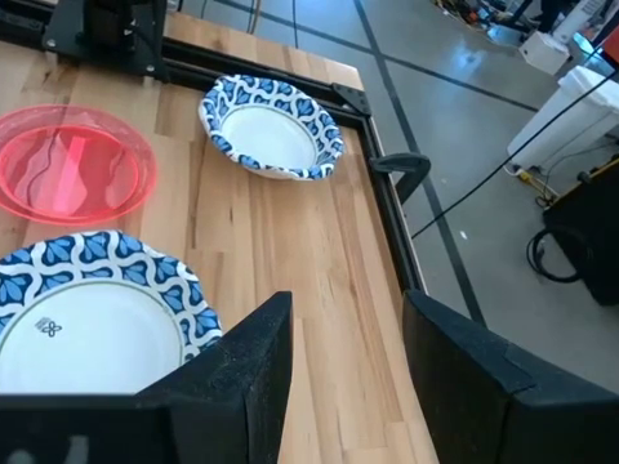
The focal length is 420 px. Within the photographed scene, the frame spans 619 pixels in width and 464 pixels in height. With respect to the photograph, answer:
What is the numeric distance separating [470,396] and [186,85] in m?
0.570

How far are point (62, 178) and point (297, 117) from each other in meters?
0.303

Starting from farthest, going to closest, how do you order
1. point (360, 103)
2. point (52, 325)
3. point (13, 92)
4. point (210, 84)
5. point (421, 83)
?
point (421, 83)
point (360, 103)
point (210, 84)
point (13, 92)
point (52, 325)

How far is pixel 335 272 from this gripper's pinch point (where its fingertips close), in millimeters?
367

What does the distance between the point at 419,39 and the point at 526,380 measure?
3.645 meters

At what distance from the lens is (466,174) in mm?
2341

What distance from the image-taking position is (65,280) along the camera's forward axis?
1.109 ft

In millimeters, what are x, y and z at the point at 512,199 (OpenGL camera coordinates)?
(1174, 190, -2396)

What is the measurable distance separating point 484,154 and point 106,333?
260.8 cm

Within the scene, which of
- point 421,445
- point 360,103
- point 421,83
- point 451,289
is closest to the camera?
point 421,445

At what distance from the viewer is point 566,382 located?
61 millimetres

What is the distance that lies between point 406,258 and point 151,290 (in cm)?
29.9

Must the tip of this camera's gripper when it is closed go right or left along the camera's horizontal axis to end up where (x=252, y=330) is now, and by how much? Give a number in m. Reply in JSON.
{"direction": "left", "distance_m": 0.022}

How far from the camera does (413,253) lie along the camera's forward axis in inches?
20.25

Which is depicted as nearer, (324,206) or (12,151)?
(12,151)

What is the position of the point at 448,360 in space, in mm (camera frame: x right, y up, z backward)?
(26, -24, -79)

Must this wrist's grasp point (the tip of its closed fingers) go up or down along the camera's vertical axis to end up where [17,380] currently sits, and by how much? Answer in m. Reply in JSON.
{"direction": "down", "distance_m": 0.087}

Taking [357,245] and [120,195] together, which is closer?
[120,195]

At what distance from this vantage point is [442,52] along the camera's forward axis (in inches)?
129.23

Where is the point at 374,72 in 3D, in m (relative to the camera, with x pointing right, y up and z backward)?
(0.412, 1.004, -2.632)

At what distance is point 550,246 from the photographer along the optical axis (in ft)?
7.282

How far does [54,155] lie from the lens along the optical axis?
41.7cm

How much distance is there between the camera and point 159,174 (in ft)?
1.501

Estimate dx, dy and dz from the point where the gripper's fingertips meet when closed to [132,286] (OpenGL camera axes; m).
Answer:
(-0.165, -0.028, -0.253)

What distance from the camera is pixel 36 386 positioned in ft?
0.988

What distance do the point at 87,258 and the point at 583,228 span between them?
7.865 ft

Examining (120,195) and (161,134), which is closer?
(120,195)
